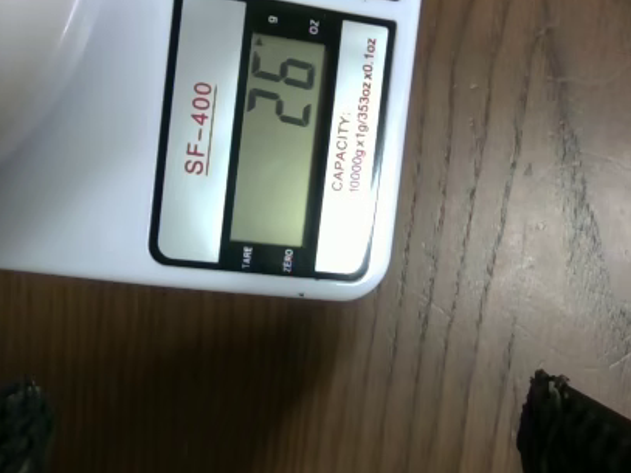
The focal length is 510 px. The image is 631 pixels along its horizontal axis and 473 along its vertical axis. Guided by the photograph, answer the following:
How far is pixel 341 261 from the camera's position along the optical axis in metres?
0.133

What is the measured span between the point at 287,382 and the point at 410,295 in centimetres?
4.5

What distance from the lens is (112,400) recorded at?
0.475 feet

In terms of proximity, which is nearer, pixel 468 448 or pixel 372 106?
pixel 372 106

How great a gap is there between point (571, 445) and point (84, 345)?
12.4cm

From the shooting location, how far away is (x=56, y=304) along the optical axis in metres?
0.142

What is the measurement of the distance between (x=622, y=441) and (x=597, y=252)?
0.097 meters

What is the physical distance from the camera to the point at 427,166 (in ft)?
0.495

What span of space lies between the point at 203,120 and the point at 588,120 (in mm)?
115

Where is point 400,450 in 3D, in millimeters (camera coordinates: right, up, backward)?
(26, -65, -155)

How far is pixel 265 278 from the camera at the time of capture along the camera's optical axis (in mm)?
129

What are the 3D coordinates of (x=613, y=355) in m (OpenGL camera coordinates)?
(0.092, -0.037, -0.160)

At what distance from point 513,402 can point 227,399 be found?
8.8 centimetres

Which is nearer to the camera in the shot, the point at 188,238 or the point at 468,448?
the point at 188,238

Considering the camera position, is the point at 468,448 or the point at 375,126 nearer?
the point at 375,126

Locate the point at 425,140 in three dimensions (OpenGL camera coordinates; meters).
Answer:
(0.032, 0.028, -0.150)

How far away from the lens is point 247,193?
126mm

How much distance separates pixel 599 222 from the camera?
157mm

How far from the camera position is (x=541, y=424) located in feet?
0.312

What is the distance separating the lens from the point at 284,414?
0.150 metres
